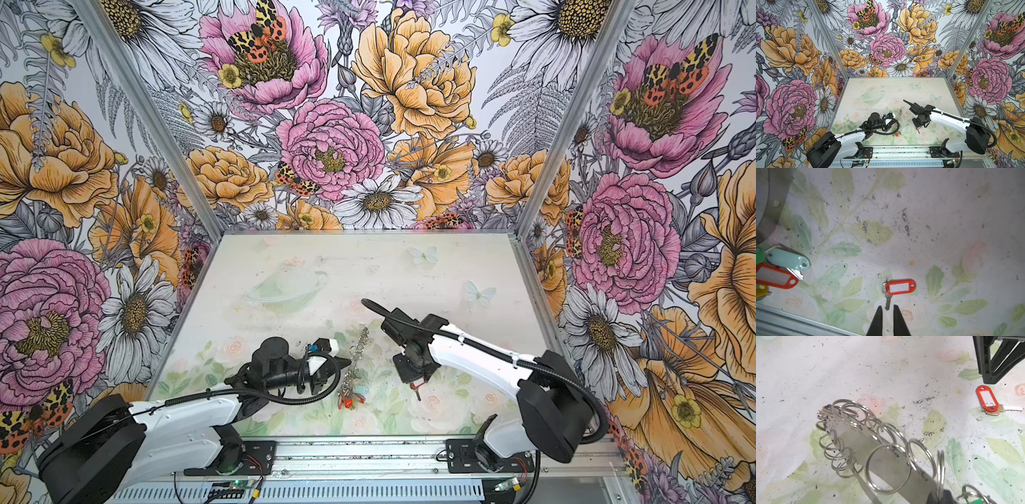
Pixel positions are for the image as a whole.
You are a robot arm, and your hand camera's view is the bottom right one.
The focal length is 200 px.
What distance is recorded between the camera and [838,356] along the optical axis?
385 millimetres

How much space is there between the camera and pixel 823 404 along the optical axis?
317mm

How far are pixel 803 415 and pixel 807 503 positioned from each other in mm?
115

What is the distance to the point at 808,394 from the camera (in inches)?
13.18

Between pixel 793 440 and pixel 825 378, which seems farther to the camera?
pixel 825 378

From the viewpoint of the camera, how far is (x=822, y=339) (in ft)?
1.396

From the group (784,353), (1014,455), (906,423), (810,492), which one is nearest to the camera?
(1014,455)

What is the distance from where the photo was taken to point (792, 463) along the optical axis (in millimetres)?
268

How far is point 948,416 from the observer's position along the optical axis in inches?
10.38

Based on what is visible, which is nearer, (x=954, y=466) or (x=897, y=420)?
(x=954, y=466)

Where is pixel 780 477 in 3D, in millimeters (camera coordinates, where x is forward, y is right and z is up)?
(260, -110, -53)

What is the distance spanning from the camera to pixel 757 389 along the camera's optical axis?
36.0cm

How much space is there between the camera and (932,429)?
0.257 m

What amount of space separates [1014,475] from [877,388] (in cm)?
21.2

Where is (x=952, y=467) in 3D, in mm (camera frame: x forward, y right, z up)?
(223, 69, -48)

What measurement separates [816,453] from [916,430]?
0.379 ft

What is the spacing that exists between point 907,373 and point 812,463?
17.0cm
